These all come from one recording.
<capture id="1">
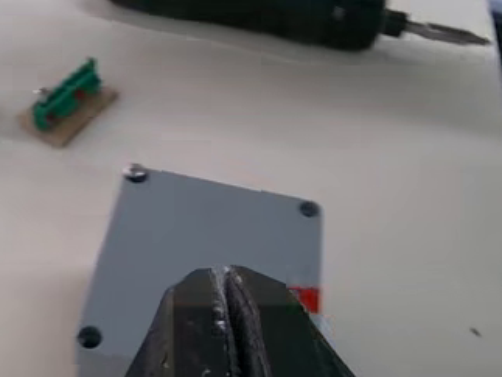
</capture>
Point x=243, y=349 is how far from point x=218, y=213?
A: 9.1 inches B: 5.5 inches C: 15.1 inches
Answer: B
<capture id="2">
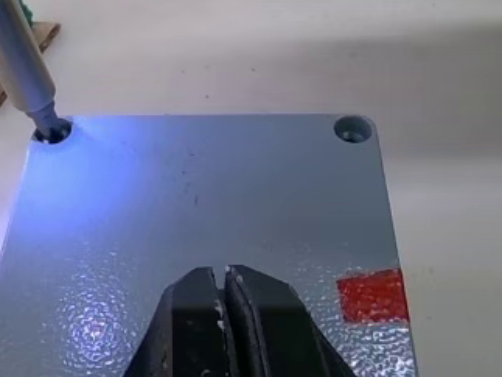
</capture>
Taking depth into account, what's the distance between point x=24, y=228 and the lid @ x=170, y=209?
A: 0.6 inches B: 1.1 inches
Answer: B
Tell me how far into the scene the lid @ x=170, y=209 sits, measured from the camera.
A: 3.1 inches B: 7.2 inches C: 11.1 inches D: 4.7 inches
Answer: D
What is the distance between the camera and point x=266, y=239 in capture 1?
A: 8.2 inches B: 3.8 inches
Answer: A
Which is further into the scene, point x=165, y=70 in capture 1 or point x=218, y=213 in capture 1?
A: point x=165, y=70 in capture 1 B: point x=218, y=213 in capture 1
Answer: A
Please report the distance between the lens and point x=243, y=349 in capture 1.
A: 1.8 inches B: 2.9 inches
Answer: B
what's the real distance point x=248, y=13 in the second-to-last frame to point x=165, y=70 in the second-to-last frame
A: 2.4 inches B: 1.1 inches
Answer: A
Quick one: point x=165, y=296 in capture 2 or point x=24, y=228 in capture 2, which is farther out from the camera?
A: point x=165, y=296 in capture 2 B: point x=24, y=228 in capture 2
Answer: B
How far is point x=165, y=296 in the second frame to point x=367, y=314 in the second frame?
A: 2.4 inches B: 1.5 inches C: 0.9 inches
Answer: B
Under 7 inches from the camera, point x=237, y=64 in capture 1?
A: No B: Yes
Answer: A
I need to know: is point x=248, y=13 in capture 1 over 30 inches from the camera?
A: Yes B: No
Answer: B
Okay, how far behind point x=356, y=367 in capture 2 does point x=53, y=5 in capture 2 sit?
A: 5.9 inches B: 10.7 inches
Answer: A
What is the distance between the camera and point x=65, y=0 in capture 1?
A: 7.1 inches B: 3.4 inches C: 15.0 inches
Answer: C
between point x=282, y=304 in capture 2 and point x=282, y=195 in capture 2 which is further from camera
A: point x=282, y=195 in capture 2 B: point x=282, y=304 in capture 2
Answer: A
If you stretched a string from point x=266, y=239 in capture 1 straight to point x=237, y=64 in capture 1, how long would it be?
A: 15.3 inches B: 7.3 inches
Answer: B
